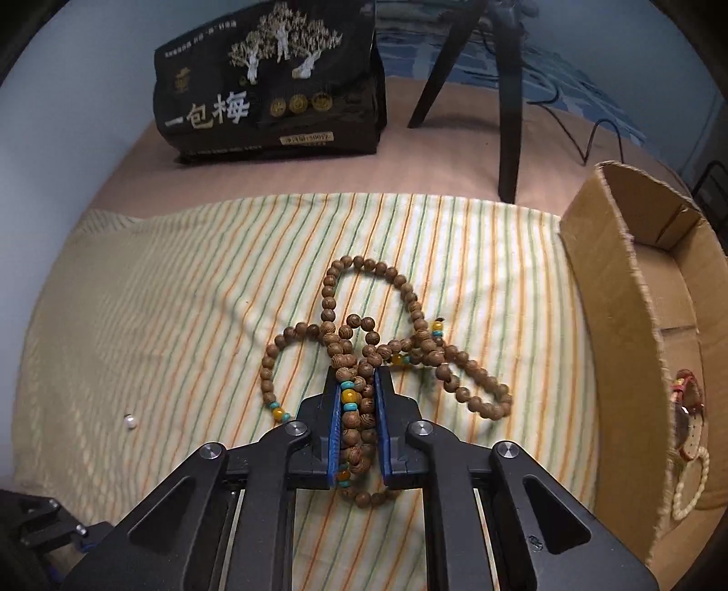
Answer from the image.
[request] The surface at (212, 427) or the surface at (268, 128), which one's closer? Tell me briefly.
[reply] Going with the surface at (212, 427).
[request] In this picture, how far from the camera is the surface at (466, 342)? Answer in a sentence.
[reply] The surface at (466, 342) sits about 5.2 in away.
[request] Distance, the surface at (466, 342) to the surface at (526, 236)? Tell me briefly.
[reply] Somewhere around 3.4 in.
